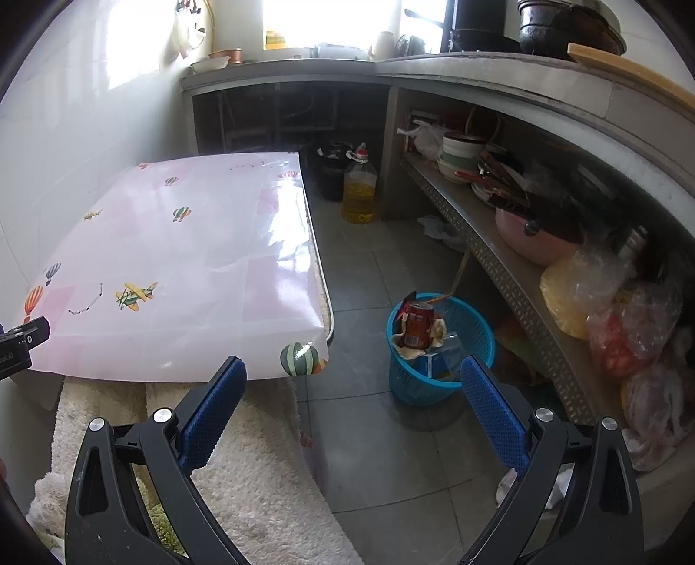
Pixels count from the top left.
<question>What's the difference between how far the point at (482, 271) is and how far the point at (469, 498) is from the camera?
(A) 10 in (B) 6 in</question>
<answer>(A) 10 in</answer>
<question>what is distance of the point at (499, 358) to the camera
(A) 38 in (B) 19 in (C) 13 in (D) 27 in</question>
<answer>(D) 27 in</answer>
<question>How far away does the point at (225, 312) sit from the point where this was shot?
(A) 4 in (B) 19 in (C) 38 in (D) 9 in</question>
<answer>(D) 9 in</answer>
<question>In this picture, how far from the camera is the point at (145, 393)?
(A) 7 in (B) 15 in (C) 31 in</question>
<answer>(A) 7 in</answer>
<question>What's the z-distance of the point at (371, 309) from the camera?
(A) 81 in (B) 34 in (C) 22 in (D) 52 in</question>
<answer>(B) 34 in</answer>
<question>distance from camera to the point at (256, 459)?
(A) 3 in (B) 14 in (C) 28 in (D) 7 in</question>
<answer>(D) 7 in</answer>
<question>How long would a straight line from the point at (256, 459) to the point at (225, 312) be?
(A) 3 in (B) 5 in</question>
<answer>(B) 5 in</answer>
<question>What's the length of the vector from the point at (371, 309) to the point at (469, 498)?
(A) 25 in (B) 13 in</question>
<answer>(A) 25 in</answer>
